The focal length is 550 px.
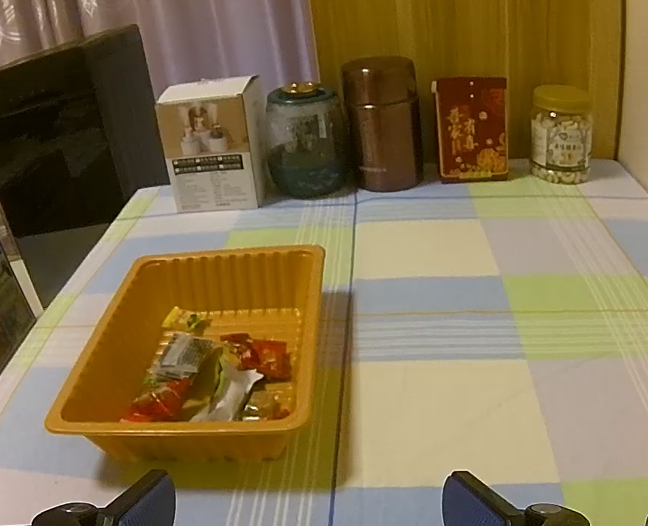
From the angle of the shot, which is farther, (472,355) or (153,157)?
(153,157)

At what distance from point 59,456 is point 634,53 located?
95.7 cm

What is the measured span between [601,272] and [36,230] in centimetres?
108.9

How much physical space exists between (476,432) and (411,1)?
0.66 metres

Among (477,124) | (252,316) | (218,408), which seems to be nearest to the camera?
(218,408)

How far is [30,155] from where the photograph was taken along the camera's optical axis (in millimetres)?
1034

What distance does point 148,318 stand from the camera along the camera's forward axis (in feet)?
1.92

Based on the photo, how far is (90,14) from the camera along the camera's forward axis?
159.5 centimetres

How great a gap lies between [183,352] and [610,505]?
1.288 ft

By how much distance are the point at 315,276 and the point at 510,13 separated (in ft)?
1.86

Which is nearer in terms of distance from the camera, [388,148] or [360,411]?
[360,411]

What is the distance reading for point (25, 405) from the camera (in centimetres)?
51.3

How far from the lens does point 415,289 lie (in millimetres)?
618

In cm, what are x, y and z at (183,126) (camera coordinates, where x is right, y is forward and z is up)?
(-20.3, 79.5, 20.4)

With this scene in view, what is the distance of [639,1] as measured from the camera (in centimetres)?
71.3

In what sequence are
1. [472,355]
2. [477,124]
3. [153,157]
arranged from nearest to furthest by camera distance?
[472,355], [477,124], [153,157]

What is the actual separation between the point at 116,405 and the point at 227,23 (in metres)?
1.45

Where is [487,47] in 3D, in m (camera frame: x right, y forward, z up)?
(0.258, 0.831, 0.350)

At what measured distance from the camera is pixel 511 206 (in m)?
0.77

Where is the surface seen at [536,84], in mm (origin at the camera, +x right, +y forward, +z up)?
(347, 853, 302)

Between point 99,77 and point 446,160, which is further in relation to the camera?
point 99,77

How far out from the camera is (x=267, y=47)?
1643 mm

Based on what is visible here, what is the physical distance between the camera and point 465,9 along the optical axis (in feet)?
2.63
